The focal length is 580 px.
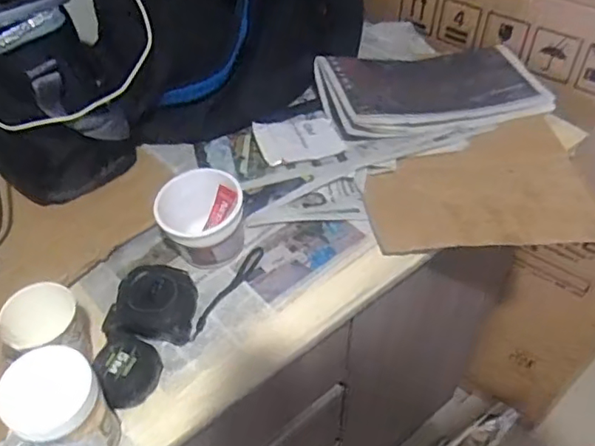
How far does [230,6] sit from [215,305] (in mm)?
402

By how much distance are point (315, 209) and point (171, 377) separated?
264mm

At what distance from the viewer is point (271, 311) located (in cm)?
60.5

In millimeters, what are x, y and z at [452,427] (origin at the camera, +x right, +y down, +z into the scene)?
(375, 497, 1385)

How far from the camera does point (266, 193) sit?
70.8cm

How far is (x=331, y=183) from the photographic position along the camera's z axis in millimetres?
723

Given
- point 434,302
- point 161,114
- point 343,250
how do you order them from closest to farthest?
point 343,250, point 161,114, point 434,302

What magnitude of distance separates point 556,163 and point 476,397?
89.1 cm

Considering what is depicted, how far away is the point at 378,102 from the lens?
0.786m

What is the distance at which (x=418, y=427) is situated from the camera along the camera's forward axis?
1.373m

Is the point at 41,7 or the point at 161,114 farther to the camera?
the point at 161,114

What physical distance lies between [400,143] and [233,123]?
22.4cm

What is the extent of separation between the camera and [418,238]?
66.5cm

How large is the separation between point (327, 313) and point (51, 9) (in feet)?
1.378

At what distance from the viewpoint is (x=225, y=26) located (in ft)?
2.575

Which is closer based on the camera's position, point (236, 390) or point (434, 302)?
point (236, 390)

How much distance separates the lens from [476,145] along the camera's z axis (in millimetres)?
783

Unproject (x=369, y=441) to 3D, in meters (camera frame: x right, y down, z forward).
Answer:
(0.174, 0.530, 1.364)

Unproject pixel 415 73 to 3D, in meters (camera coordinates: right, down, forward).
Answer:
(0.170, -0.215, 0.877)

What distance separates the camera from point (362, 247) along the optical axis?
0.664m

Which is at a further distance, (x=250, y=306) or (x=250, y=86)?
(x=250, y=86)

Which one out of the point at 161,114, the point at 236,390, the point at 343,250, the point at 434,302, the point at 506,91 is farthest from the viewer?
the point at 434,302

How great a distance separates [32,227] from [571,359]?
114.1 centimetres
